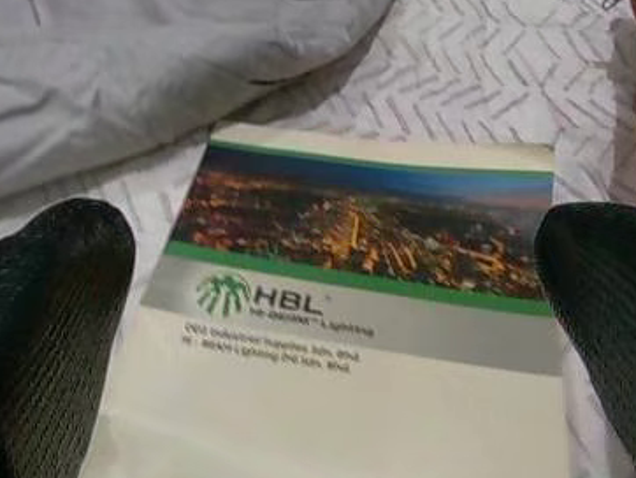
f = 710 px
Please determine how far apart pixel (264, 139) and pixel (27, 146) are. [millimetres] Tell me briefly. Estimated: 132 millimeters.
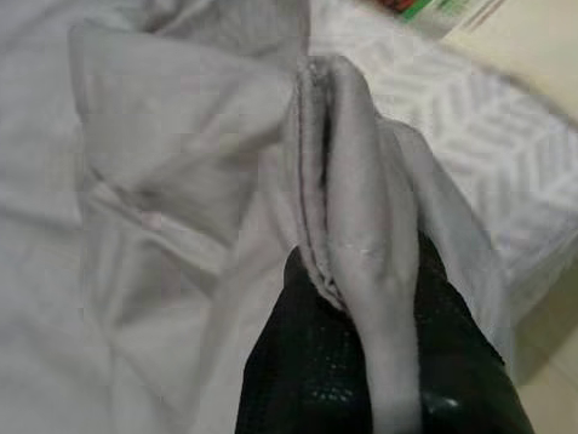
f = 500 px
Please determine how far apart pixel (13, 342) and pixel (555, 253) are. [millimetres] Tell me briefly. Estimated: 305 millimeters.
